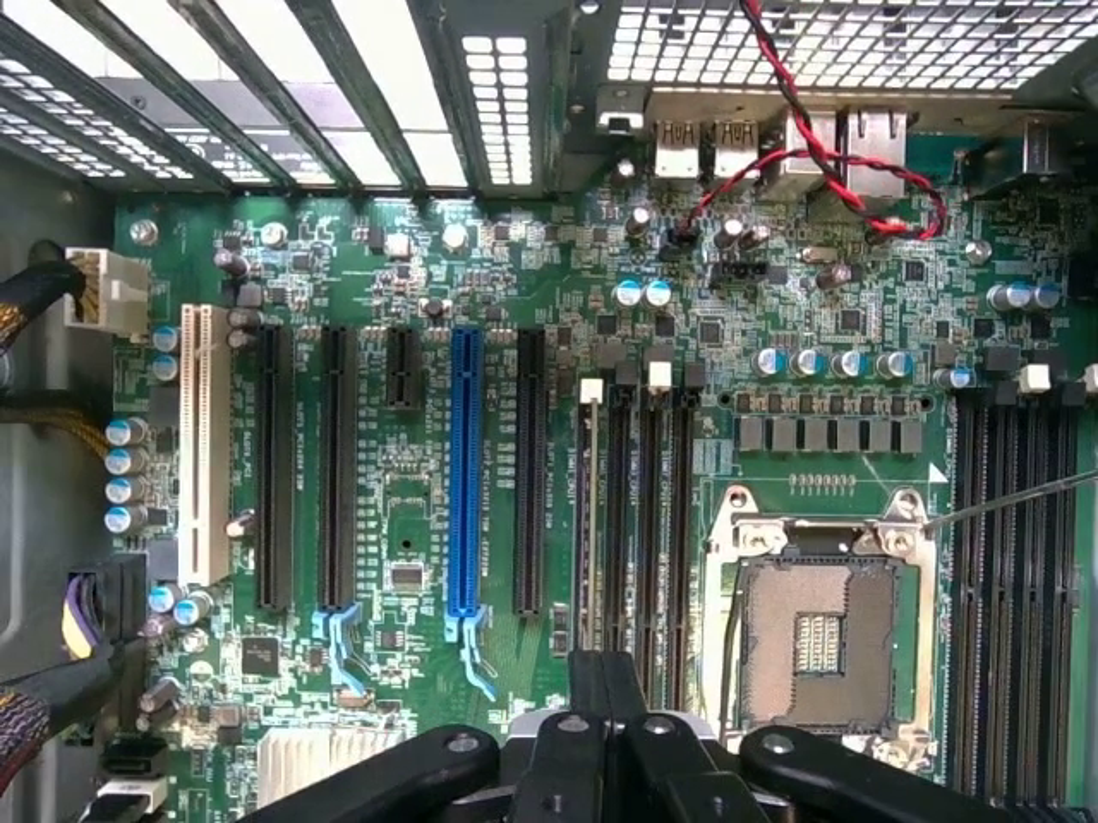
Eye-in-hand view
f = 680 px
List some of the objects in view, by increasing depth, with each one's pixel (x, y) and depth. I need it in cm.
white PCI slot: [205, 354], 20.3 cm
cylindrical capacitor: [229, 261], 20.6 cm
cylindrical capacitor: [119, 460], 20.9 cm
cylindrical capacitor: [119, 491], 21.0 cm
cylindrical capacitor: [120, 520], 21.0 cm
black PCIe slot: [338, 345], 21.0 cm
cylindrical capacitor: [165, 367], 21.0 cm
black PCIe slot: [530, 477], 21.0 cm
cylindrical capacitor: [131, 431], 21.1 cm
cylindrical capacitor: [162, 599], 21.1 cm
cylindrical capacitor: [627, 294], 21.1 cm
cylindrical capacitor: [196, 607], 21.2 cm
cylindrical capacitor: [767, 362], 21.2 cm
cylindrical capacitor: [805, 362], 21.2 cm
cylindrical capacitor: [1016, 295], 21.2 cm
cylindrical capacitor: [958, 378], 21.2 cm
cylindrical capacitor: [894, 366], 21.2 cm
cylindrical capacitor: [844, 364], 21.3 cm
black PCIe slot: [275, 402], 21.3 cm
cylindrical capacitor: [167, 690], 21.6 cm

